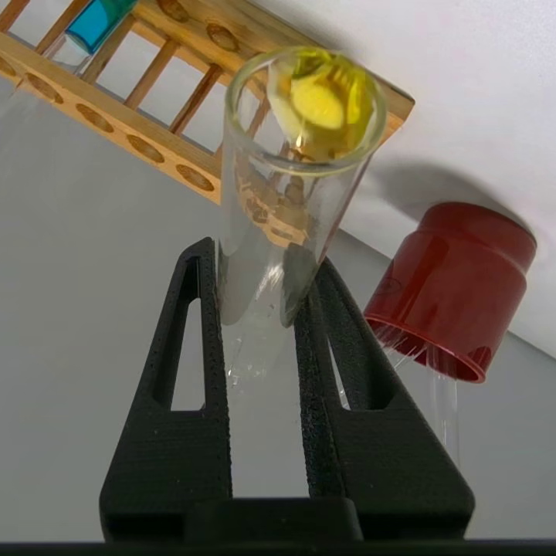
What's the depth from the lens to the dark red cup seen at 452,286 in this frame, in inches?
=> Looks like 11.2 inches.
